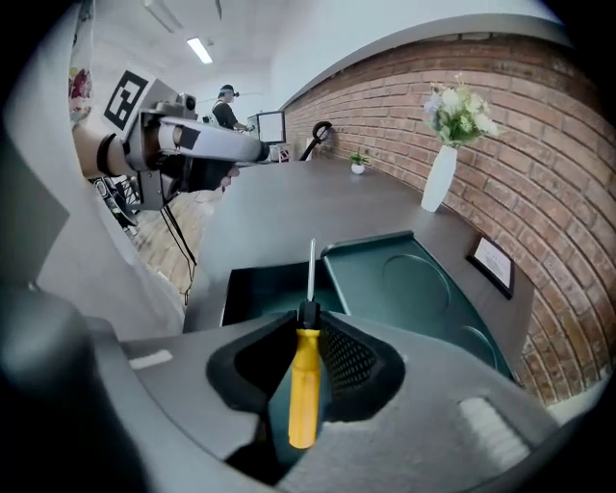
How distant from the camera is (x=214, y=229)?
32.5cm

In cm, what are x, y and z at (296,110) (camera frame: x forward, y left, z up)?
(176.7, 18.3, 204.5)

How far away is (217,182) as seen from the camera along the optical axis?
0.557ft

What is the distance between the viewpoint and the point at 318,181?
1.853 ft

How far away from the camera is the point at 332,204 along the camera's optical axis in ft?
1.348

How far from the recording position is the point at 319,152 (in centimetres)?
143.8

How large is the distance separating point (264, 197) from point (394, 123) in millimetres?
734

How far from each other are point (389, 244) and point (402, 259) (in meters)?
0.027

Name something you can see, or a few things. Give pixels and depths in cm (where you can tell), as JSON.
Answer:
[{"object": "open dark-green box", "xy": [266, 287], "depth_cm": 18.7}, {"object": "screwdriver", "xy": [304, 380]}]

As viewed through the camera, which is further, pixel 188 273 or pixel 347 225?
pixel 188 273

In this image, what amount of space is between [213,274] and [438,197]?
0.626 metres

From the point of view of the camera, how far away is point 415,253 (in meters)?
0.163

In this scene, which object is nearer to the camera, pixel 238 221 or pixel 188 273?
pixel 238 221

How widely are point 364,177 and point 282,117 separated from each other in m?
1.814

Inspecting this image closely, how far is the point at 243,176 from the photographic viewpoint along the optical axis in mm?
664

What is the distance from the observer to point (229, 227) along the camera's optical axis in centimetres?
32.8

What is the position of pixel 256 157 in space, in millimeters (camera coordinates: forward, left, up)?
(123, 50, 82)
